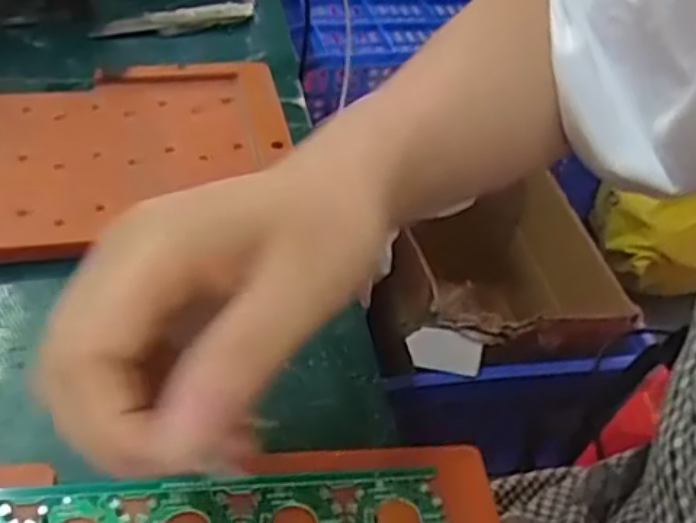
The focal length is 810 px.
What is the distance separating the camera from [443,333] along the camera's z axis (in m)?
0.944

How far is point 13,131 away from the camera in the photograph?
39.4 centimetres

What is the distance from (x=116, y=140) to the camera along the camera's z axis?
0.402 m

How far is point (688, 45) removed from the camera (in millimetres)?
300

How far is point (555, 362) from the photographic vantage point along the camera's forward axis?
0.970 meters

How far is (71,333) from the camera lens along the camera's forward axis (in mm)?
190

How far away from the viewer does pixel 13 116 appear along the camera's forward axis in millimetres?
401

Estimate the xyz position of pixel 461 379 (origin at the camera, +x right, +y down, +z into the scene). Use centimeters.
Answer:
(13.2, 14.1, 95.4)

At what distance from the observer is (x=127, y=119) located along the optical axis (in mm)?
413

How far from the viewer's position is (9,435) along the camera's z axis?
289 millimetres

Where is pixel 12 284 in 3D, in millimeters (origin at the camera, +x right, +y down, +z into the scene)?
(-143, 10, 342)
